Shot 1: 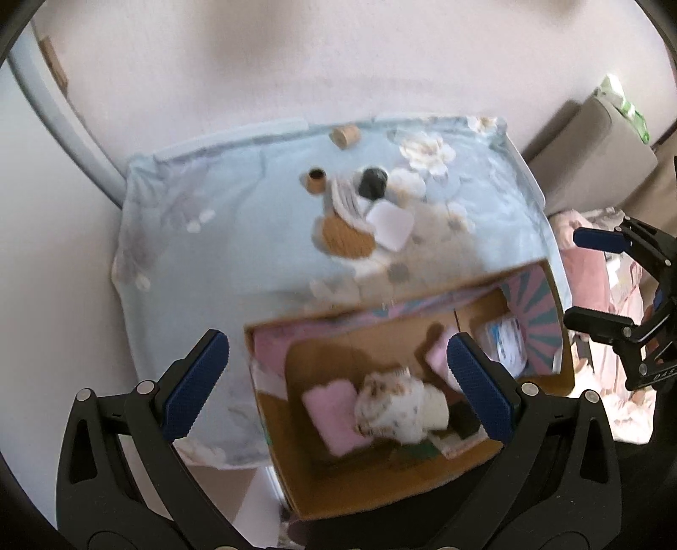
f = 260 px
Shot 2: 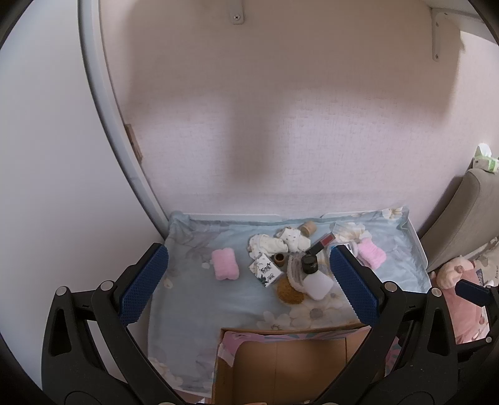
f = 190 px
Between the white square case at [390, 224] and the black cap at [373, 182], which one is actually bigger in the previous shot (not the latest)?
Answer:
white square case
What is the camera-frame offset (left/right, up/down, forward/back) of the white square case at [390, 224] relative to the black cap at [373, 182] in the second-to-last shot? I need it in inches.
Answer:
0.9 to the right, 2.2 down, 0.2 forward
